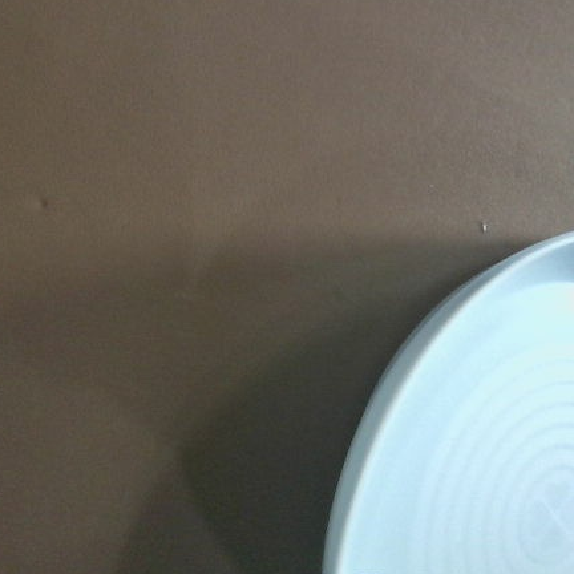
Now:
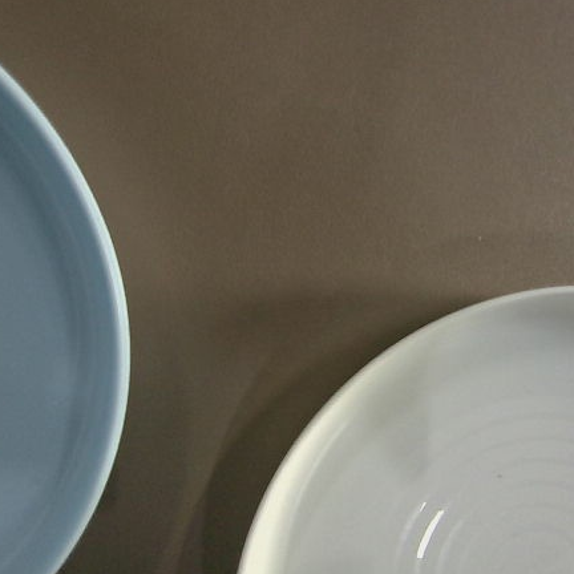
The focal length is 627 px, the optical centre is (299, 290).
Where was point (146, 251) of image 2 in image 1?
out of view
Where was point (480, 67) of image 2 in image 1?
out of view
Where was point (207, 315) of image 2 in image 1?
out of view
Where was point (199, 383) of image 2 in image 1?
out of view
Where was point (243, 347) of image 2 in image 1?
out of view
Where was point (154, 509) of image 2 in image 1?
out of view
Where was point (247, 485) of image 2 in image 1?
out of view
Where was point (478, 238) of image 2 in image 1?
out of view
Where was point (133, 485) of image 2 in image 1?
out of view
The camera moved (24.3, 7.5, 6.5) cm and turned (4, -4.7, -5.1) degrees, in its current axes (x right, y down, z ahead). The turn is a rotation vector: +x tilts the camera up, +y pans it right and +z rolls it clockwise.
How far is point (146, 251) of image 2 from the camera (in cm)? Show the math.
Same point in image 1: out of view, so can't triangulate
Depth by eye ≈ 16.7 cm
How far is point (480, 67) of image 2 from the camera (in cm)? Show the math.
Same point in image 1: out of view, so can't triangulate
Depth by eye ≈ 17.8 cm
